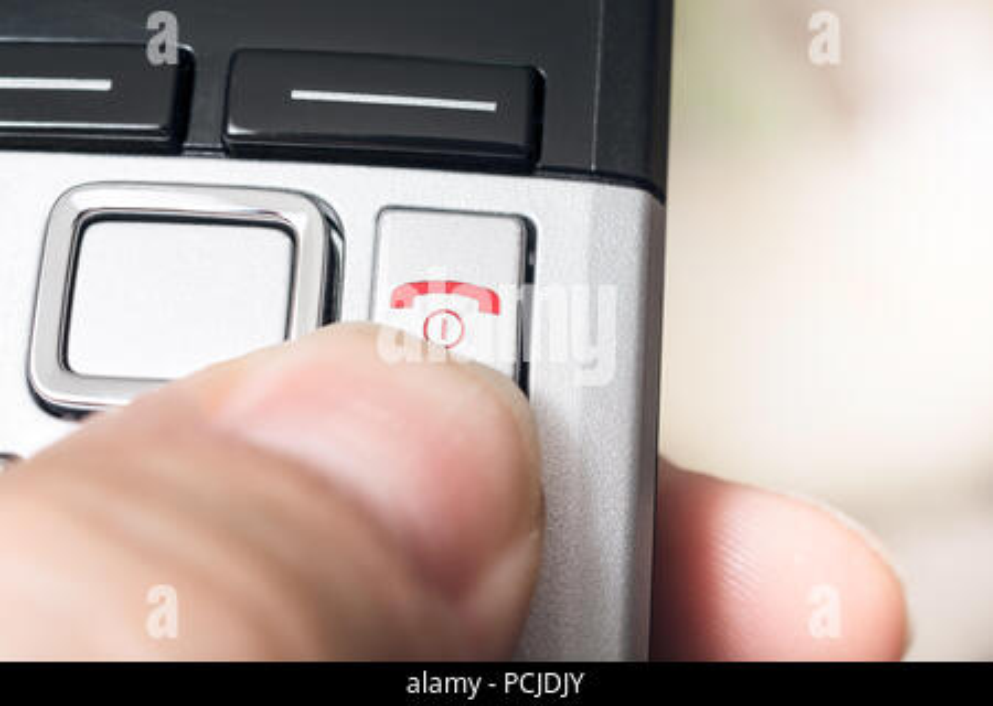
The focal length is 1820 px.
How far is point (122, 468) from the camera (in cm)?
7.1
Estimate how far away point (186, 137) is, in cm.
8.9
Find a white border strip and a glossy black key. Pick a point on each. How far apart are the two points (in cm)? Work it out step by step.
White border strip: at (391, 100), depth: about 8.8 cm
Glossy black key: at (382, 109), depth: about 8.8 cm
Offset in the image plane: about 0.1 cm
Depth offset = 8.8 - 8.8 = 0.0 cm
Distance = sqrt(offset in the image plane^2 + depth offset^2) = sqrt(0.1^2 + 0.0^2) = 0.1 cm
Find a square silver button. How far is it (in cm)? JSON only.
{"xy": [171, 285], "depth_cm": 8.7}
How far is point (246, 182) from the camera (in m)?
0.088
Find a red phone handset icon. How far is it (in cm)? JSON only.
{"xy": [446, 318], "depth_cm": 8.5}
